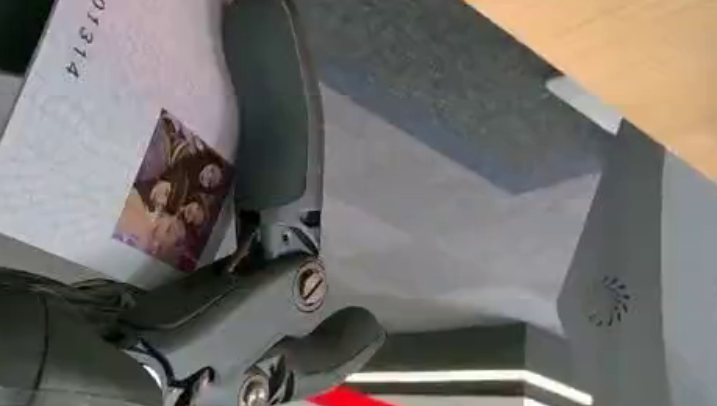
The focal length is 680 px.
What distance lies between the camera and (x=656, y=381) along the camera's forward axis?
1.16 m

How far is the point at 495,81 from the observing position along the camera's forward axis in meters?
1.61

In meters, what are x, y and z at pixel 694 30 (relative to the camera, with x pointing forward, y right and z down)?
(0.252, 0.117, -0.062)

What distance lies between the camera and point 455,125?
1797 millimetres

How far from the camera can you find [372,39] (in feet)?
5.00

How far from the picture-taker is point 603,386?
1.23 m

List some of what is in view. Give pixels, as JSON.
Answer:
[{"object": "card", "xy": [139, 67]}]

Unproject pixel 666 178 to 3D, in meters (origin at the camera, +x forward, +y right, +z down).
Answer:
(1.259, 0.529, -0.046)

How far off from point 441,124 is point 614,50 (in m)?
1.55

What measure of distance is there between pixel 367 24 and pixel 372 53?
10.1cm

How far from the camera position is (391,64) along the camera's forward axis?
1601 mm

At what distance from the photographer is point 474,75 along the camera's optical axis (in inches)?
62.73

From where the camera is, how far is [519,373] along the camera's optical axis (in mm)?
3240

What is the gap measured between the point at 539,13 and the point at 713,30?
0.06m
